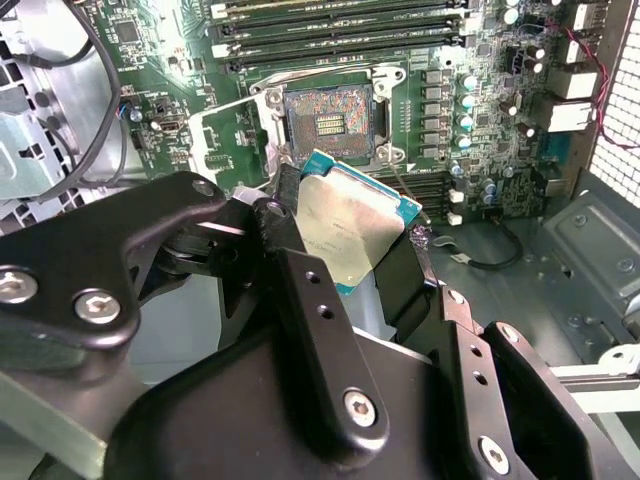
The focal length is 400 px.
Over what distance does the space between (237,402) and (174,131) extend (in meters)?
0.257

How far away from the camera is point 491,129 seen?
10.88 inches

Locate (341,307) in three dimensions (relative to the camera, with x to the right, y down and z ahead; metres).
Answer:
(0.005, 0.015, 0.083)

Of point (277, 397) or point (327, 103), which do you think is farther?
point (327, 103)

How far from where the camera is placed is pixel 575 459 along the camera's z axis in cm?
7.9

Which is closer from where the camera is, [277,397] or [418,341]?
[277,397]

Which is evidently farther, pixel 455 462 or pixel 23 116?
pixel 23 116

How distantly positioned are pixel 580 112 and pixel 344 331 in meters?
0.244

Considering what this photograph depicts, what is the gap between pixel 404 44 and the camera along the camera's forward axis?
0.809ft

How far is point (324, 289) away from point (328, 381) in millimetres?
24

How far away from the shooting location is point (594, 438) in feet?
0.269

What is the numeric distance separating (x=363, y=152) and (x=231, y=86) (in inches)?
3.99

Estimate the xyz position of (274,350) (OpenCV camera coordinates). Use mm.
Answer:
(-8, 21, 74)

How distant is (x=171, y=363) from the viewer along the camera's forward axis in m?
0.225

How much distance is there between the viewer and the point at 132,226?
0.081 metres

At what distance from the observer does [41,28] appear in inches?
10.13

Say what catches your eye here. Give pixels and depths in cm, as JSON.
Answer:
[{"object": "cpu cover", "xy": [222, 131], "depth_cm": 28.1}]

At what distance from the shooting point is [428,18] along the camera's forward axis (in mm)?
237
